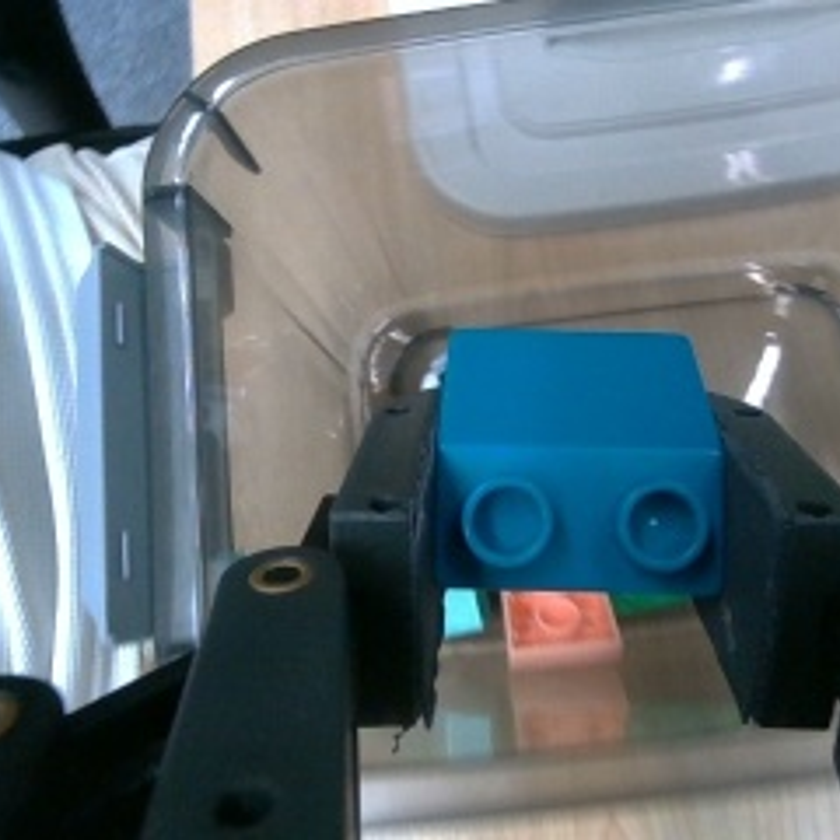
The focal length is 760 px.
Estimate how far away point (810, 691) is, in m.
0.08
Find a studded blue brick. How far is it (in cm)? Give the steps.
Pixel: (579, 446)
Edge pixels: (439, 458), (723, 464)
Size in pixels = √((723 - 439)² + (464 - 458)²) = 284 px
Physical size ≈ 3.3 cm
Distance from the camera = focal length · physical size / size in pixels = 760 · 3.3 / 284 = 8.8 cm
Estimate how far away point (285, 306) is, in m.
0.22
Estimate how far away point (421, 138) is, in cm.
29.8
